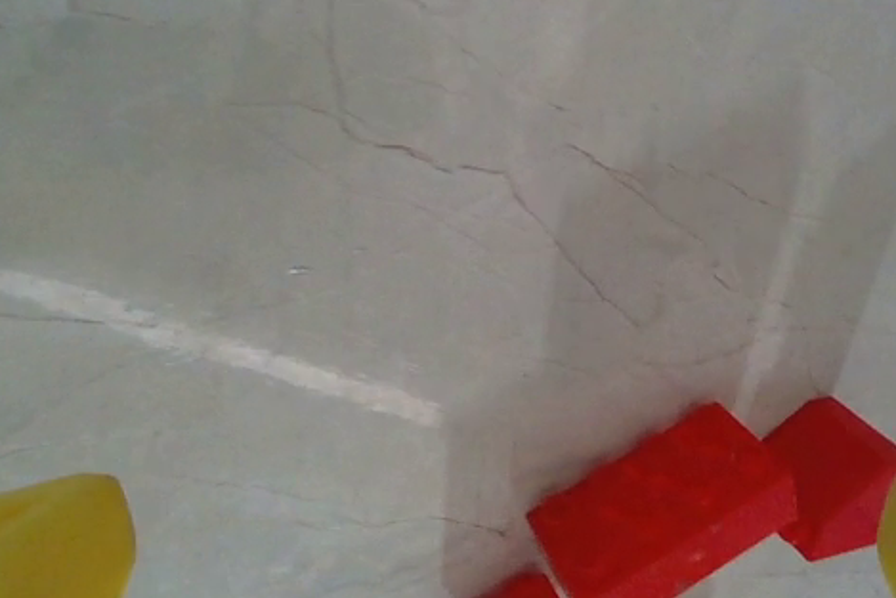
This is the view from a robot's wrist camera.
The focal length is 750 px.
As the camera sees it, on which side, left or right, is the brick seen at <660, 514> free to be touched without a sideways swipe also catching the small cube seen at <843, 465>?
left
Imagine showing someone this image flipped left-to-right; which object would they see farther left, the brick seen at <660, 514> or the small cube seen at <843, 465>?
the small cube
